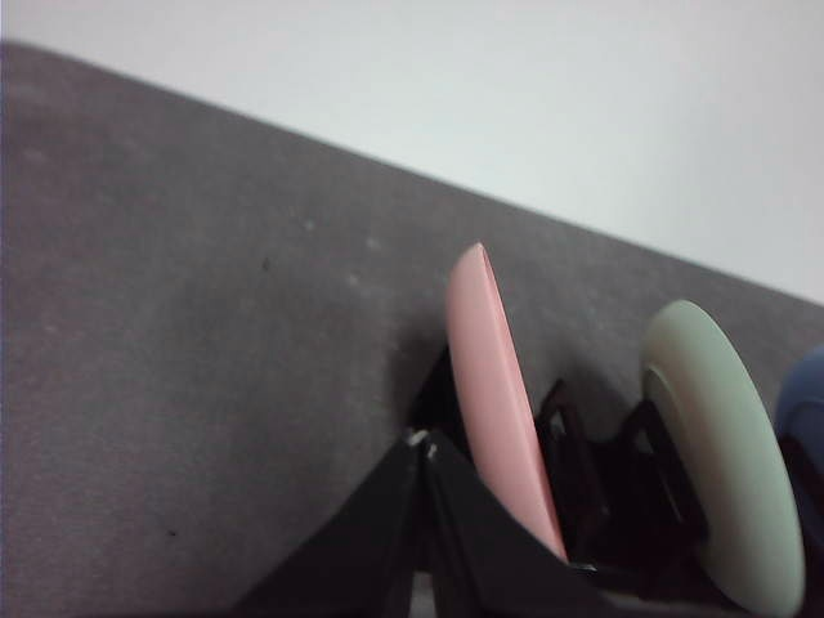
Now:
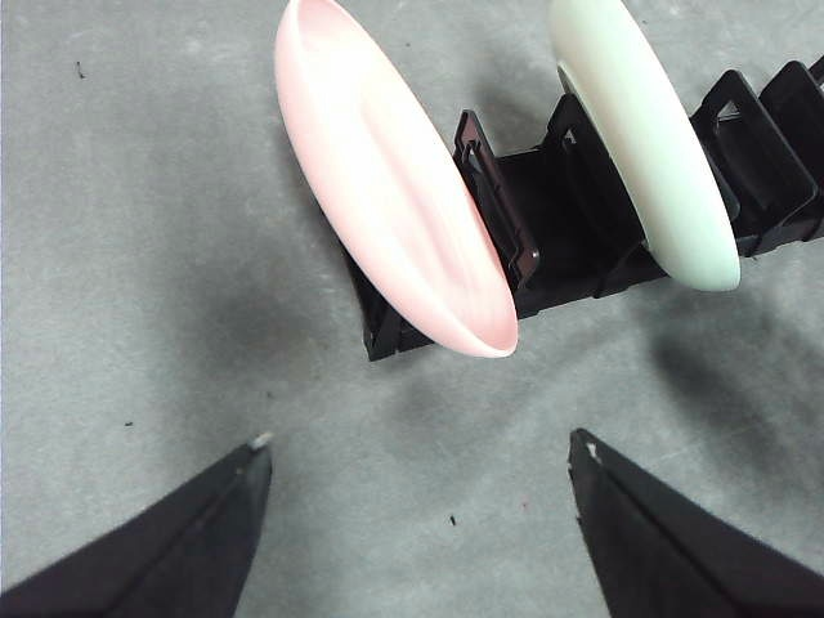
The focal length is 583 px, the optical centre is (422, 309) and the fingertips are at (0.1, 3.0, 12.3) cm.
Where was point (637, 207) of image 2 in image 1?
[710, 512]
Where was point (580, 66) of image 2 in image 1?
[676, 376]
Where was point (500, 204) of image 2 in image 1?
[576, 462]
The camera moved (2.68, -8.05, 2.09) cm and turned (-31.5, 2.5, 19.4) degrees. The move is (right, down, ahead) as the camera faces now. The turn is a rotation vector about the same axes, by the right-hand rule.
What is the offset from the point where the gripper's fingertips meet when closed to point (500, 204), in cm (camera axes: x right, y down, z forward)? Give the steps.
Match in image 1: (576, 462)
Lens distortion: small
Without the rotation = (576, 462) rotated by (31.5, -2.5, -19.4) degrees = (541, 81)
Parallax in y = 81 - 204 = -123 px
Pixels from centre = 81 - 309 = -228 px
Depth = (focal length * move down - pixels from centre * move ahead) / parallax = (583 * (-8.05) - (-228) * 2.09) / (-123) = (-4693.15 - (-476.52)) / (-123) = -4216.63 / (-123) = 34.3 cm
Right of the camera = (x - centre x) * depth / focal length = (500 - 422) * 34.3 / 583 = 4.6 cm
Down from the camera = (y - centre y) * depth / focal length = (204 - 309) * 34.3 / 583 = -6.2 cm
From the fingertips = (right, down, depth) - fingertips = (4.6, -6.2, 34.3) - (0.1, 3.0, 12.3) = (4.5, -9.2, 22.0) cm
Between the fingers? no
